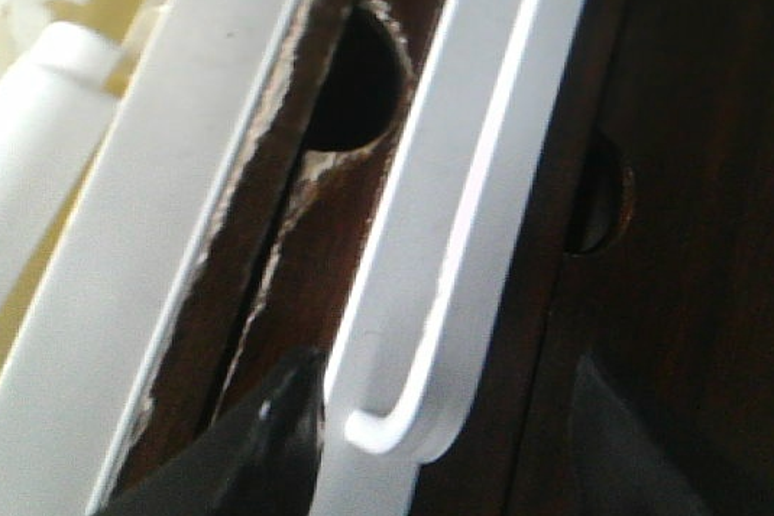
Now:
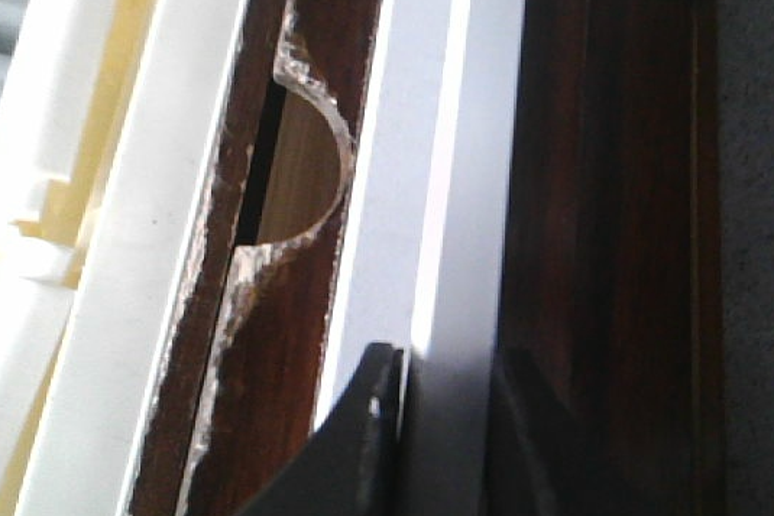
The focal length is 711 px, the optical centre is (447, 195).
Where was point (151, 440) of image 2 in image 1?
[190, 307]
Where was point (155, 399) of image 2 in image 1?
[202, 257]
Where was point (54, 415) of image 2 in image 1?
[75, 251]
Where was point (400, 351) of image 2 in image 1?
moved
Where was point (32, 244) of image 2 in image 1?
[70, 32]
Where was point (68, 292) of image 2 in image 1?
[110, 100]
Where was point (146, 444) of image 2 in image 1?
[184, 311]
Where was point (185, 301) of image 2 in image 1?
[257, 140]
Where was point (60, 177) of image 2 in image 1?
out of view
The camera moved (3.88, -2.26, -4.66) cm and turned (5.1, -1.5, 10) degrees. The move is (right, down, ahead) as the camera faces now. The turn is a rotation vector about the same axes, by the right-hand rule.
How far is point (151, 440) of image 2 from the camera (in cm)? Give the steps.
Same point in image 1: (190, 307)
Lens distortion: small
With the camera's turn undone = (190, 307) rotated by (-5.1, 1.5, -10) degrees = (235, 414)
Parallax in x = 235 - 151 = 84 px
Pixels from centre = 235 - 447 = -212 px
Depth = (focal length * move right - pixels from centre * move ahead) / parallax = (711 * 3.88 - (-212) * (-4.66)) / 84 = (2758.68 - 987.92) / 84 = 1770.76 / 84 = 21.1 cm
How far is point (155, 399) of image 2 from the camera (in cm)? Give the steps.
Same point in image 1: (202, 257)
Lens distortion: small
With the camera's turn undone = (202, 257) rotated by (-5.1, 1.5, -10) degrees = (239, 361)
Parallax in x = 239 - 155 = 84 px
Pixels from centre = 239 - 447 = -208 px
Depth = (focal length * move right - pixels from centre * move ahead) / parallax = (711 * 3.88 - (-208) * (-4.66)) / 84 = (2758.68 - 969.28) / 84 = 1789.4 / 84 = 21.3 cm
